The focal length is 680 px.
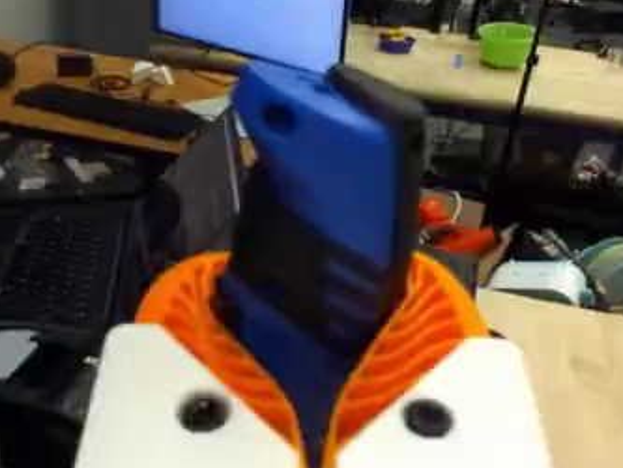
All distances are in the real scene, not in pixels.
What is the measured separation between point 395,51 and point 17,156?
1822 millimetres

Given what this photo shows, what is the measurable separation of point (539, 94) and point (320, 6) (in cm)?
125.1

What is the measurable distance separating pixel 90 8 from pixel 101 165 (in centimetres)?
79.3

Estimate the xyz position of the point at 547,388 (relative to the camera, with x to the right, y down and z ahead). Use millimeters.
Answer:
(261, 172, 769)

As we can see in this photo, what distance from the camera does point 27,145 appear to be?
10.463 ft

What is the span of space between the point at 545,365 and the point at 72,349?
584 millimetres

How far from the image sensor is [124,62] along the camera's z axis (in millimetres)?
2153

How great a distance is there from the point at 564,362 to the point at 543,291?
22.4 cm

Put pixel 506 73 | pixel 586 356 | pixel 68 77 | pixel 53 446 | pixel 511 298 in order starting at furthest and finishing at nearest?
1. pixel 506 73
2. pixel 68 77
3. pixel 511 298
4. pixel 586 356
5. pixel 53 446

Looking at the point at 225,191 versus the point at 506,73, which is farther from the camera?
the point at 506,73

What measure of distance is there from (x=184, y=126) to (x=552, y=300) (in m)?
1.026

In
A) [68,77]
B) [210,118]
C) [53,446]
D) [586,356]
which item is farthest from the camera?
[68,77]

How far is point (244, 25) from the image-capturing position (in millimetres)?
1698

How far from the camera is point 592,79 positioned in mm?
2766

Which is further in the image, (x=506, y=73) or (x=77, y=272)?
(x=506, y=73)

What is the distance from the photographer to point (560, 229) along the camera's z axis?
250.0 cm

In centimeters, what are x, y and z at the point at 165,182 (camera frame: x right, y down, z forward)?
(-20.8, -7.3, 97.1)

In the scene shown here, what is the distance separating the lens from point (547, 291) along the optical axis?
1.025m

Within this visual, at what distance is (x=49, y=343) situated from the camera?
0.408m

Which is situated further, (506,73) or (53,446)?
(506,73)

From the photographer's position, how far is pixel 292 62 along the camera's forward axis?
1628mm

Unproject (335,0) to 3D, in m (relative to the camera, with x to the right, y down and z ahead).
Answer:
(0.052, -0.507, 1.489)

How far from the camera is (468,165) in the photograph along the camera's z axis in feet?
9.695
